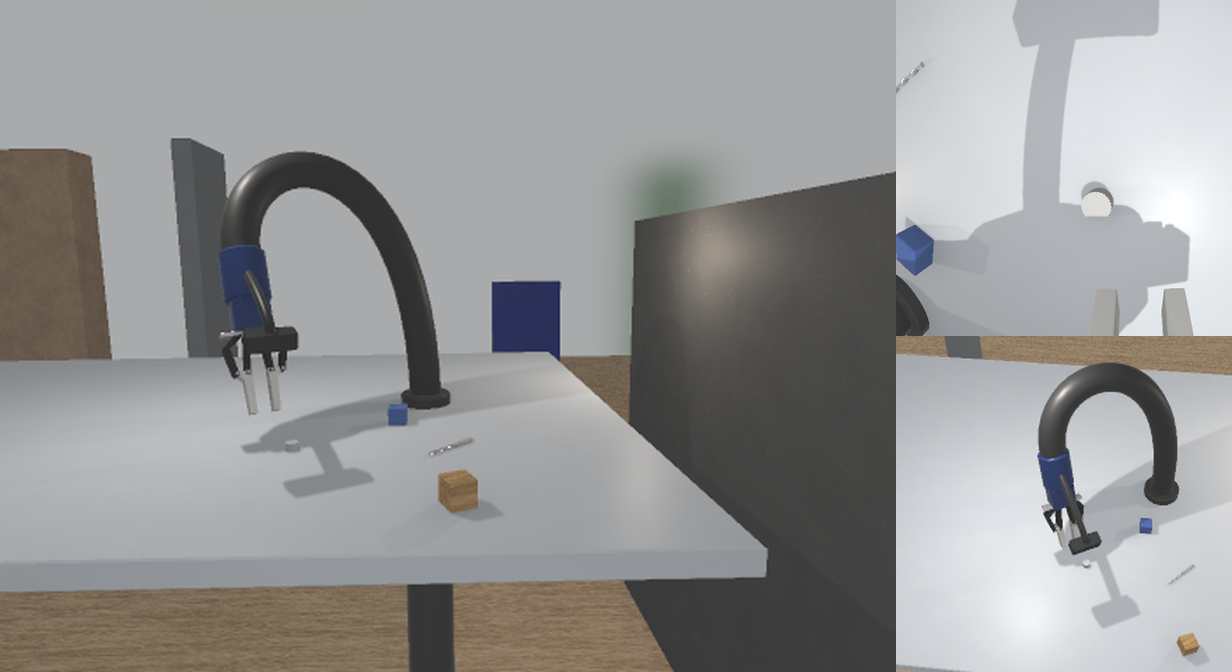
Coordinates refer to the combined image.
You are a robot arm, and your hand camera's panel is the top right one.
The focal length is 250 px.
How far back from the cap at (x=1097, y=204) is the cube at (x=914, y=249) along the optical axis?
Approx. 4.2 cm.
Identify whichever of the point at (x=917, y=100) and the point at (x=1130, y=237) lies farther from the camera.
The point at (x=917, y=100).
Estimate how far from the lens the point at (x=1185, y=242) is.
Approx. 13.8 cm.
Give me the depth of the point at (x=959, y=227).
Approx. 19.3 cm.
what is distance of the point at (x=1142, y=225) to the camera
Approx. 14.6 cm.
What's the z-distance of the point at (x=1026, y=117) from the camera?
Approx. 16.2 cm.
